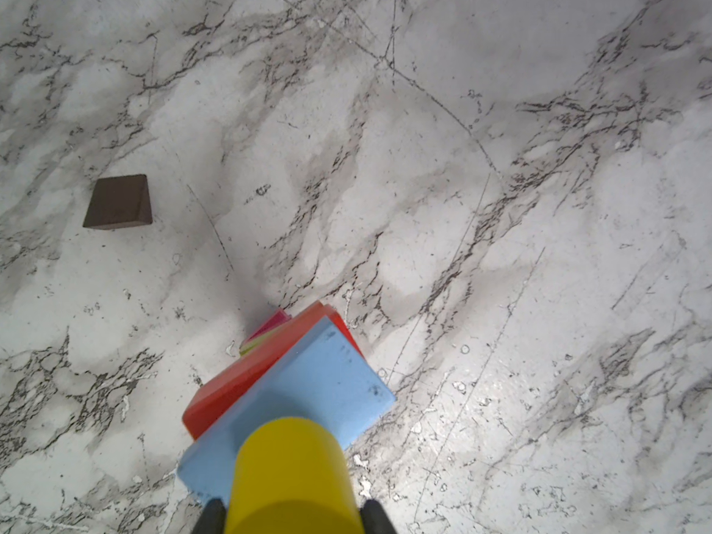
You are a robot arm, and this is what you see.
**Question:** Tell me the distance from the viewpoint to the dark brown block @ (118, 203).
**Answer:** It's 20.7 centimetres away.

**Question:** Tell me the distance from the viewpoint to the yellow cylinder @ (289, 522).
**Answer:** It's 7.5 centimetres away.

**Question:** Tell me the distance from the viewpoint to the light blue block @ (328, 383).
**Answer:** It's 11.4 centimetres away.

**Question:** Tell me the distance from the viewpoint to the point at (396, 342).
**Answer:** It's 25.8 centimetres away.

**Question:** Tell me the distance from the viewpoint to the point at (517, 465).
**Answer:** It's 27.6 centimetres away.

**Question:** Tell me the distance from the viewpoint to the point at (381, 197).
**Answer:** It's 25.3 centimetres away.

